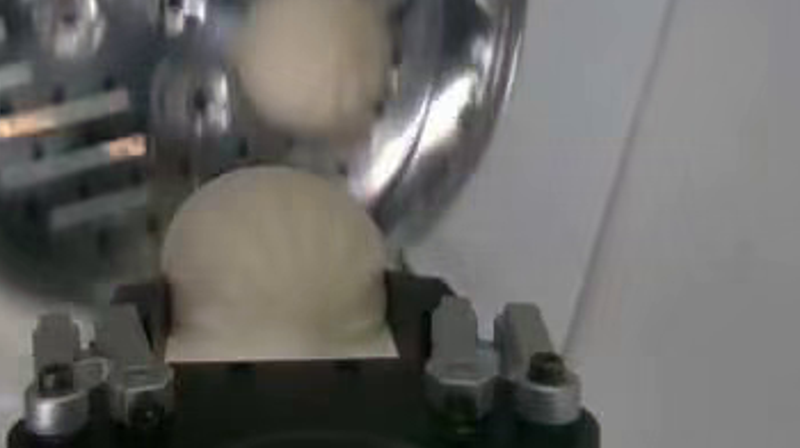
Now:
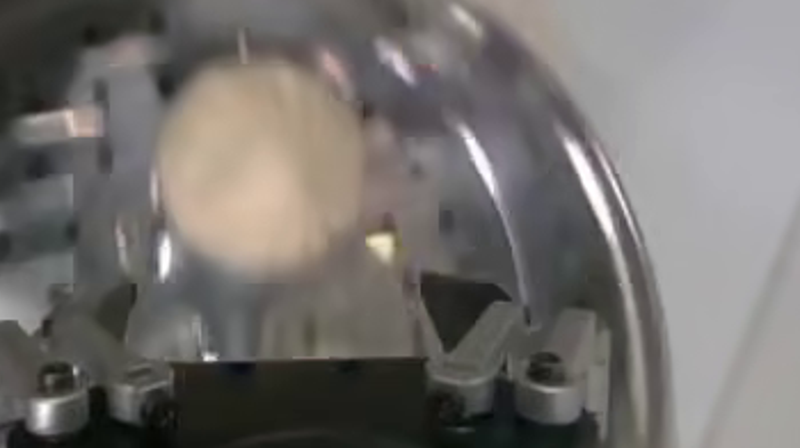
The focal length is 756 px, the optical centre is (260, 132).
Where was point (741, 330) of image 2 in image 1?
[642, 81]
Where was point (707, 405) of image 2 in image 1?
[620, 144]
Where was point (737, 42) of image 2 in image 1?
out of view
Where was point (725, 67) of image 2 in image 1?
out of view
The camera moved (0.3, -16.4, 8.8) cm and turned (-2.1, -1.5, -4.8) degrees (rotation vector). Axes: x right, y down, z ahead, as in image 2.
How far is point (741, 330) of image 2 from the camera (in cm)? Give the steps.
Same point in image 1: (642, 81)
Lens distortion: small
With the camera's turn undone = (642, 81) rotated by (2.1, 1.5, 4.8) degrees = (672, 86)
Parallax in y = 86 - 330 = -244 px
Pixels from centre = 86 - 132 = -46 px
Depth = (focal length · move down - pixels from centre · move ahead) / parallax = (756 · (-16.4) - (-46) · 8.8) / (-244) = (-12398.4 - (-404.8)) / (-244) = -11993.6 / (-244) = 49.2 cm
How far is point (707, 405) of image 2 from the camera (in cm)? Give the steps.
Same point in image 1: (620, 144)
Lens distortion: small
With the camera's turn undone = (620, 144) rotated by (2.1, 1.5, 4.8) degrees = (643, 148)
Parallax in y = 148 - 405 = -257 px
Pixels from centre = 148 - 132 = 16 px
Depth = (focal length · move down - pixels from centre · move ahead) / parallax = (756 · (-16.4) - 16 · 8.8) / (-257) = (-12398.4 - 140.8) / (-257) = -12539.2 / (-257) = 48.8 cm
